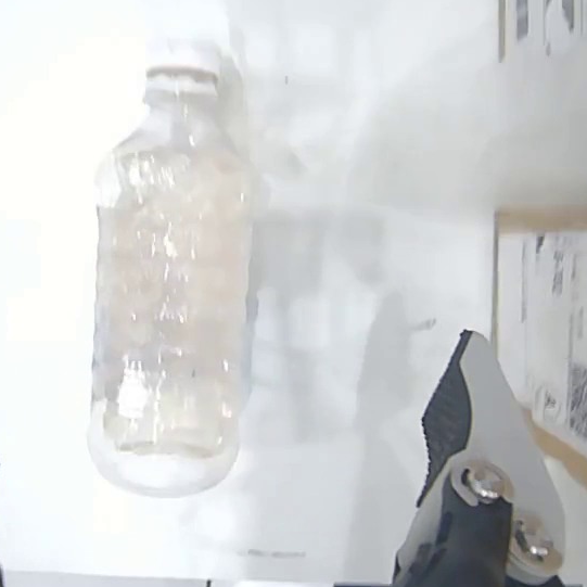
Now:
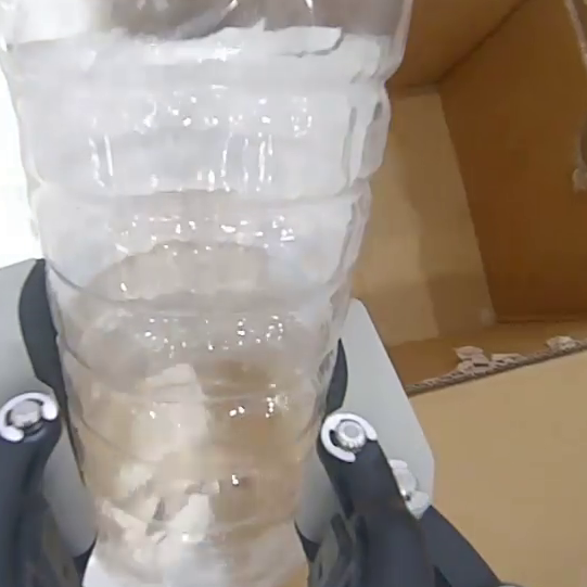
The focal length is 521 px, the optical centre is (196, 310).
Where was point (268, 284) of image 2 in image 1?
moved
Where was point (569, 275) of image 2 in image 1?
out of view
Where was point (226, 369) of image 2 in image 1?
moved
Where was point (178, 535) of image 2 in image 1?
moved
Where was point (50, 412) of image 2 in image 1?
moved
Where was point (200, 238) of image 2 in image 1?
moved
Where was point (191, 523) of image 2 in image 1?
moved
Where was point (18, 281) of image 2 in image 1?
moved
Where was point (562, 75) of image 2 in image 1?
out of view
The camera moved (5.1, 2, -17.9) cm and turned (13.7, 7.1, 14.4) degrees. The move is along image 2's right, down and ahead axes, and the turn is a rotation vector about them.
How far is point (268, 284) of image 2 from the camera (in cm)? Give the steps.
Same point in image 1: it moved, so can't triangulate
Depth by eye ≈ 8.2 cm
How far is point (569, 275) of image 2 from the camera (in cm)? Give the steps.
Same point in image 1: out of view, so can't triangulate
Depth by eye ≈ 35.9 cm
